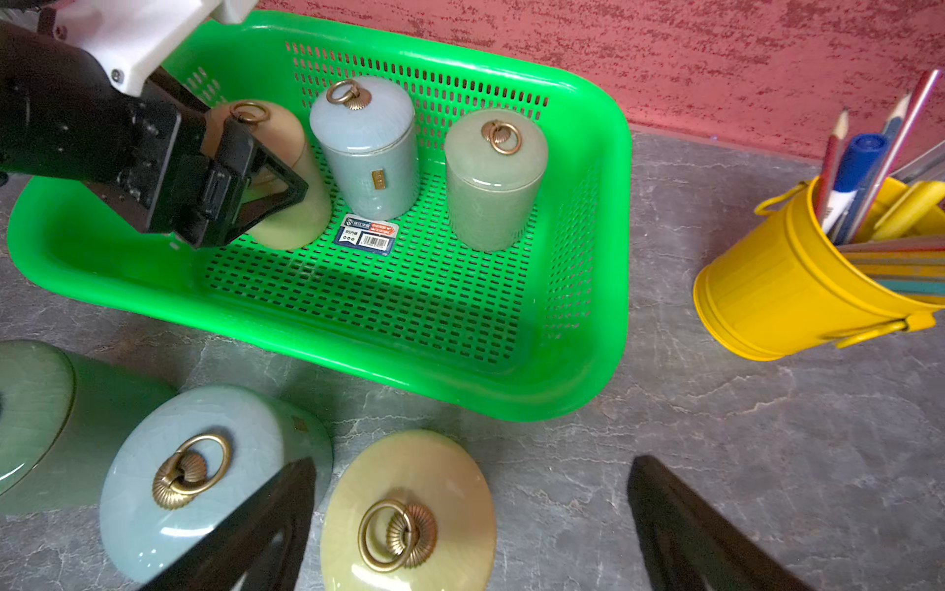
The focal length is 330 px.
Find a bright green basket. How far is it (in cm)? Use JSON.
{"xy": [496, 333], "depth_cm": 28.0}
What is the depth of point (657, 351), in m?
0.285
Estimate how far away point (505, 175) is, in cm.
23.7
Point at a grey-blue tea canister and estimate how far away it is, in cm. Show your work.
Pixel: (362, 114)
Edges: (329, 166), (413, 127)
Size in the image = sqrt((413 - 329)^2 + (166 - 127)^2) = 93 px
Physical size: about 7.3 cm
Depth = focal length * physical size / size in the image = 330 * 7.3 / 93 = 25.9 cm
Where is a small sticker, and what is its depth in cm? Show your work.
Pixel: (362, 235)
Edges: (339, 228), (394, 240)
Size in the image = sqrt((394 - 339)^2 + (240 - 228)^2) = 56 px
Physical size: about 5.4 cm
Depth = focal length * physical size / size in the image = 330 * 5.4 / 56 = 31.8 cm
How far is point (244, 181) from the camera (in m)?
0.192
